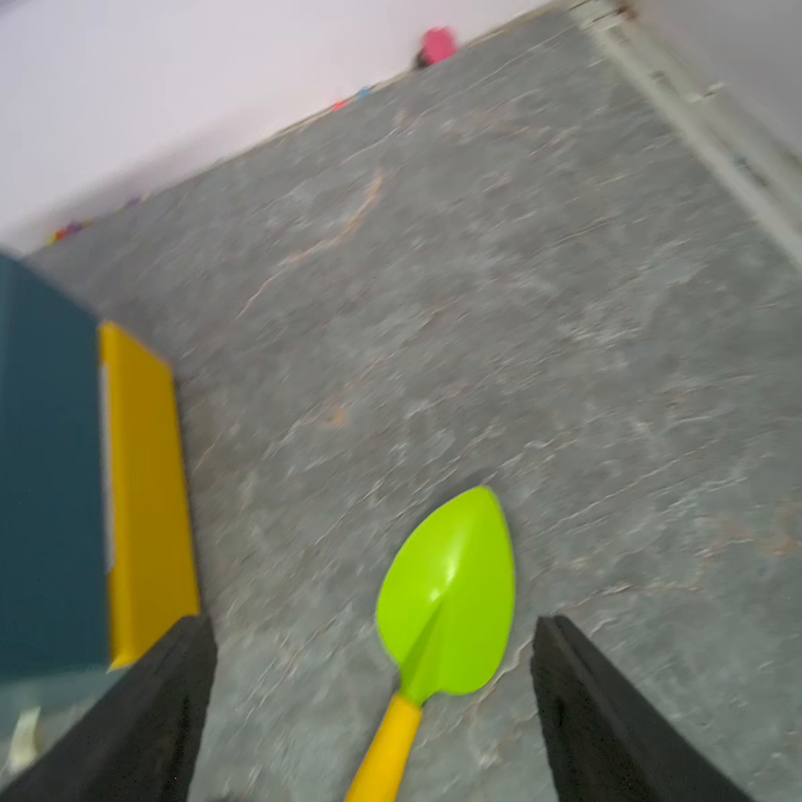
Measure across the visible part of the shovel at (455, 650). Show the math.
True span: about 6.6 cm
Opposite edges: (381, 638), (502, 658)
Apparent span = sqrt((502 - 381)^2 + (658 - 638)^2) = 123 px
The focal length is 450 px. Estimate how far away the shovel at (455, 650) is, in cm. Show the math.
Depth = focal length * true span / apparent span = 450 * 6.6 / 123 = 24.1 cm
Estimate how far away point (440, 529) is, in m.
0.263
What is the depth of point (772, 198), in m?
0.311
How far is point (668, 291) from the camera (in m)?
0.299
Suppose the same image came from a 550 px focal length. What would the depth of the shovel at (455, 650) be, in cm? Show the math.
Depth = focal length * true span / apparent span = 550 * 6.6 / 123 = 29.5 cm
